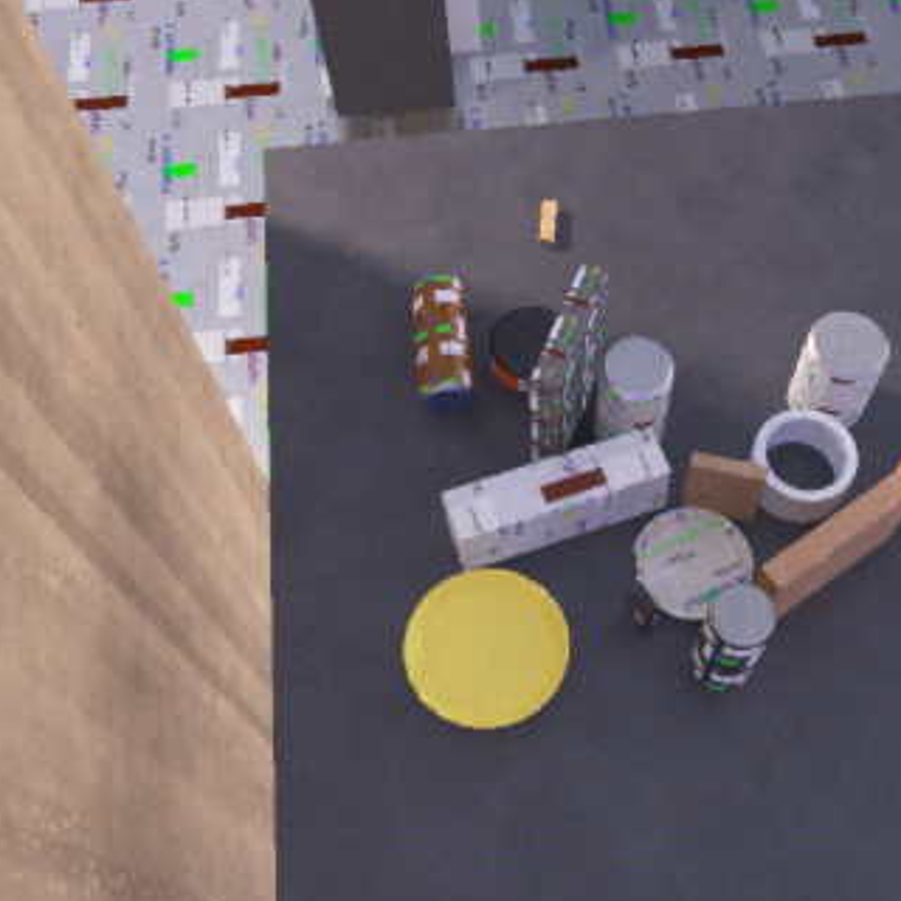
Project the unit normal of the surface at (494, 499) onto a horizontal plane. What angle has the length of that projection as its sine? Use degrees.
0 degrees

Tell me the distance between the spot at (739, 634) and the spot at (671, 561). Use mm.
177 mm

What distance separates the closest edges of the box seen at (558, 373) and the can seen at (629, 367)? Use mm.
16 mm

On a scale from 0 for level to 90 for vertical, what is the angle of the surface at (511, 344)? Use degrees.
2 degrees

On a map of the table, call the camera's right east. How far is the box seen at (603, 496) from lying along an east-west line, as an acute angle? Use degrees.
17 degrees

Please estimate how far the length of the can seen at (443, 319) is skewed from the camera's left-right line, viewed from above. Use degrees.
85 degrees

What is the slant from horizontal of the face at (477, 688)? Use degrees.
0 degrees

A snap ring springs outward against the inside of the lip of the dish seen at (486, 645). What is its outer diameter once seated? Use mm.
142 mm

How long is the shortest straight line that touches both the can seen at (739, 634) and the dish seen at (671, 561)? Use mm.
10 mm

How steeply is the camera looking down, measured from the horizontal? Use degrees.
62 degrees

